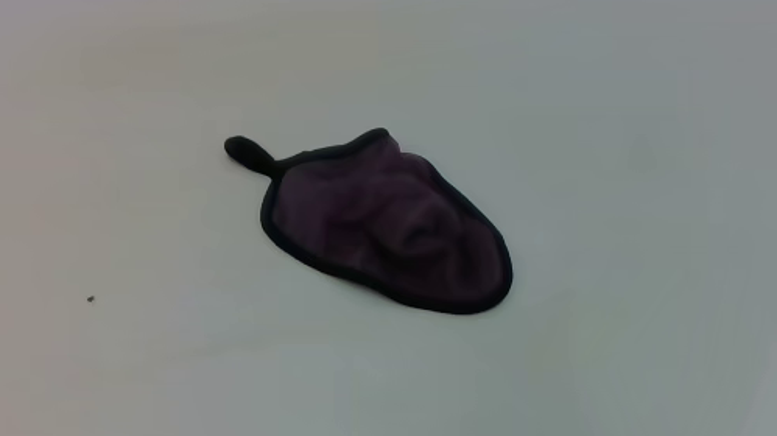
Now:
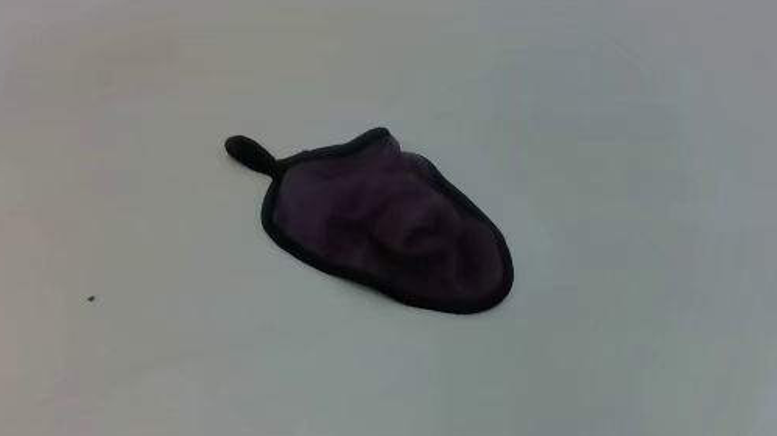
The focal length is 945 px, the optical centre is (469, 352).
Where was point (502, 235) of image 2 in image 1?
[501, 236]
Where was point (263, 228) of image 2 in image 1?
[263, 228]
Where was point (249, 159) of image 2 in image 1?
[249, 160]
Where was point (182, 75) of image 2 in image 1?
[182, 76]
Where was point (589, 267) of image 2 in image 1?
[588, 267]
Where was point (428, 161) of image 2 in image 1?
[428, 161]
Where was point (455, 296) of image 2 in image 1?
[454, 297]
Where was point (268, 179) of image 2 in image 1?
[267, 180]
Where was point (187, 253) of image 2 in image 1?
[186, 253]
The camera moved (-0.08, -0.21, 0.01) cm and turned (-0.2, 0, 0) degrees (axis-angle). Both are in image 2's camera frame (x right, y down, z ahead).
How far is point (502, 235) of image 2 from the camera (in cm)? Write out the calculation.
Same point in image 1: (501, 236)
Lens distortion: small
Without the rotation = (501, 236) rotated by (0.2, 0, 0) degrees = (501, 233)
Parallax in y = 233 - 235 = -2 px, too small to triangulate
Estimated depth ≈ 61.4 cm
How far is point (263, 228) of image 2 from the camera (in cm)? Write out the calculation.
Same point in image 1: (263, 228)
Lens distortion: small
Without the rotation = (263, 228) rotated by (0.2, 0, 0) degrees = (263, 225)
Parallax in y = 225 - 228 = -3 px, too small to triangulate
Estimated depth ≈ 61.3 cm
